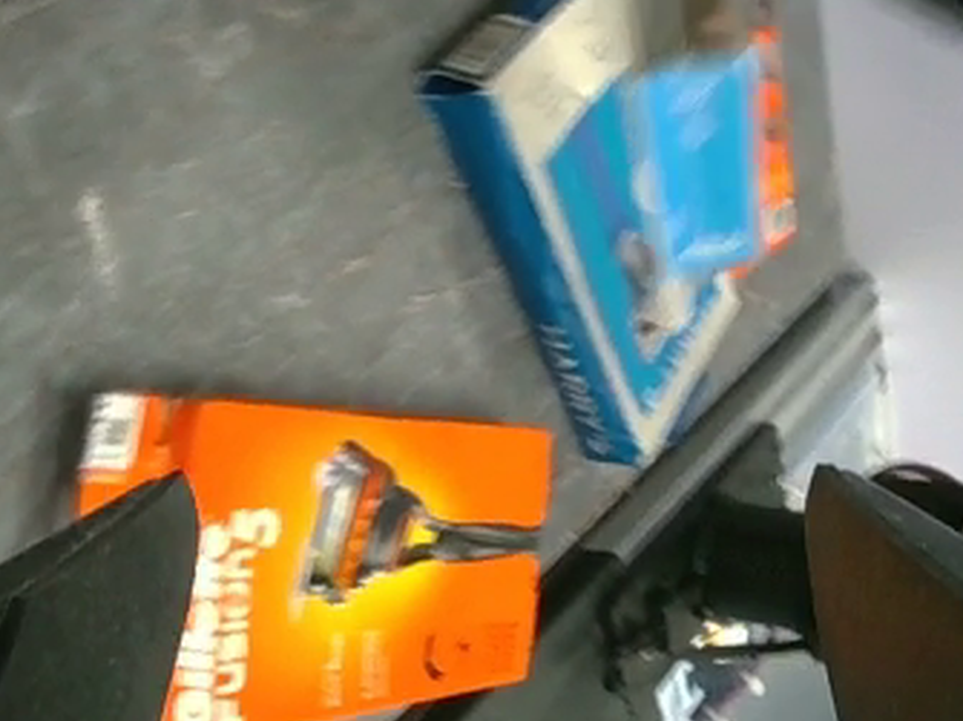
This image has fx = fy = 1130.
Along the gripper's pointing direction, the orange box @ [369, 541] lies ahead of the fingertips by 108 millimetres.
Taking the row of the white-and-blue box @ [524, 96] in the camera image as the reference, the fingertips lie below it.
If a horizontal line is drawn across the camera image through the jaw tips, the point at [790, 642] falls below it.
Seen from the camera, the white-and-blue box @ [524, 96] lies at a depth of 412 millimetres.
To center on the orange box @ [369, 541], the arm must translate left.
